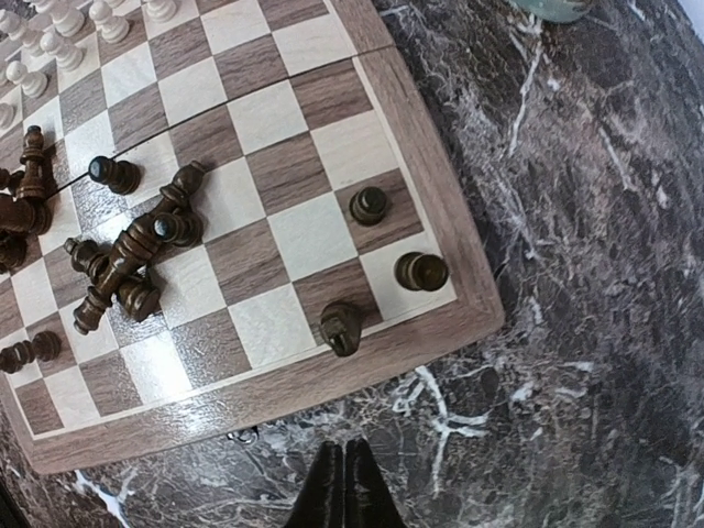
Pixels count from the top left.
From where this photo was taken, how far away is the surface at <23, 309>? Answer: 16 cm.
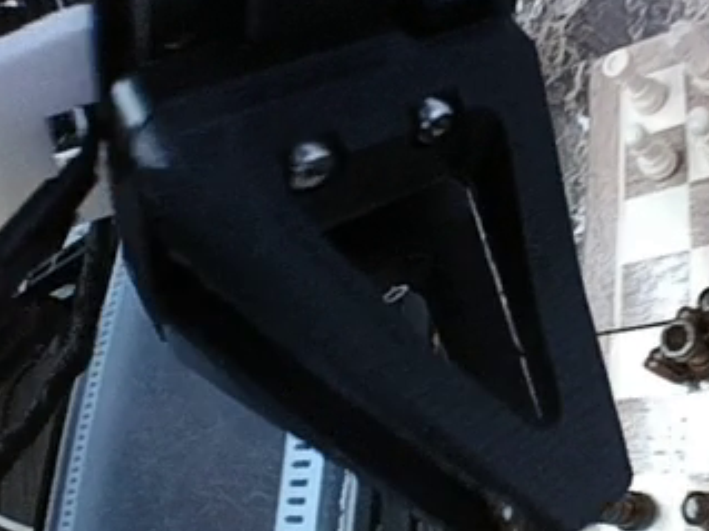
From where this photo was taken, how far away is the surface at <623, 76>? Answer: 30 cm.
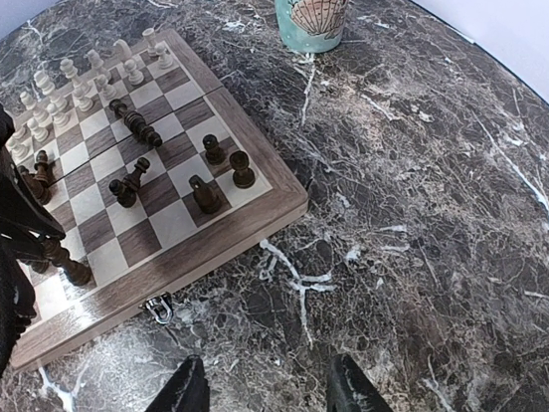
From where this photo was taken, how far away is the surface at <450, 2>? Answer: 39 cm.
